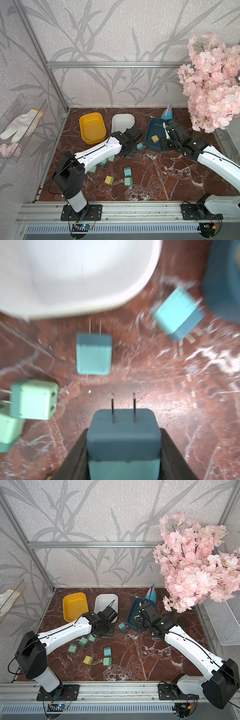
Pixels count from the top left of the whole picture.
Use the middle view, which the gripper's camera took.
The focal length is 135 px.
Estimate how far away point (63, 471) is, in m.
0.060
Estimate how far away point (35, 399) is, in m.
0.162
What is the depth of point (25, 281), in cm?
16.1
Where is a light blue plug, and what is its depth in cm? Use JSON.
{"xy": [123, 439], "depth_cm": 7.0}
